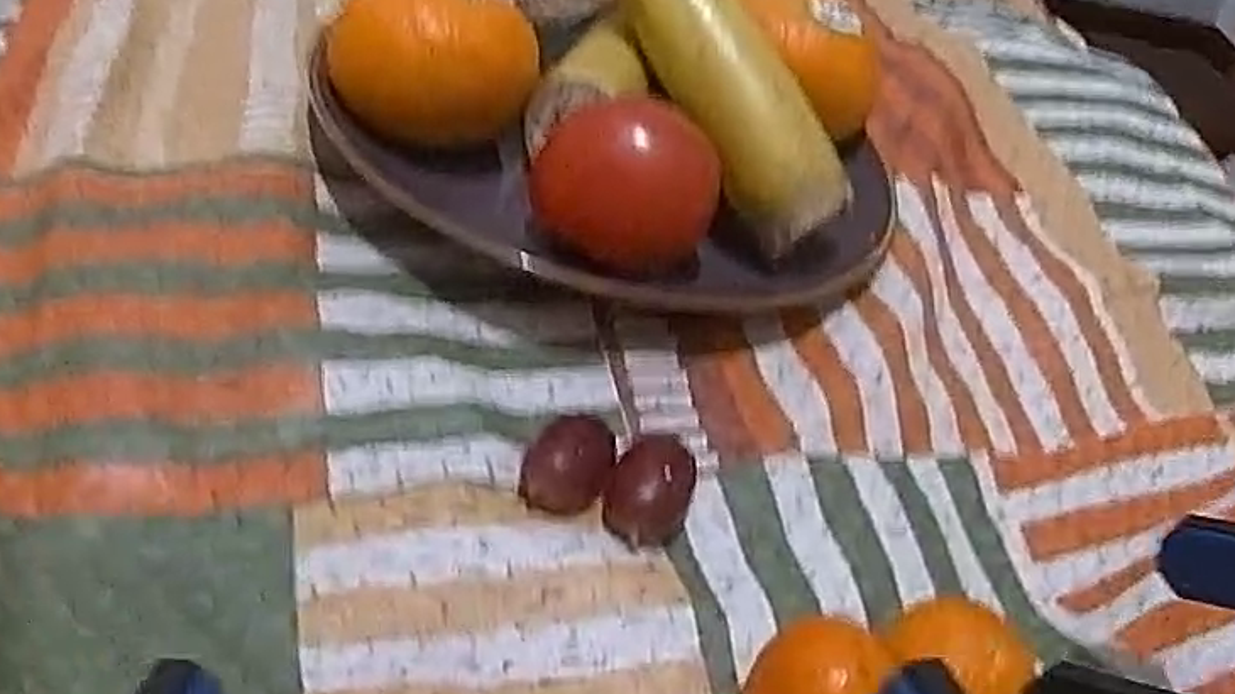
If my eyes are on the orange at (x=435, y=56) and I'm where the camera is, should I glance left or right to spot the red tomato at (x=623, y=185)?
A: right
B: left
A
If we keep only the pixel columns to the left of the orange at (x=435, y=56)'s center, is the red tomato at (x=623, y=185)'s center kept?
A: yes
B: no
B
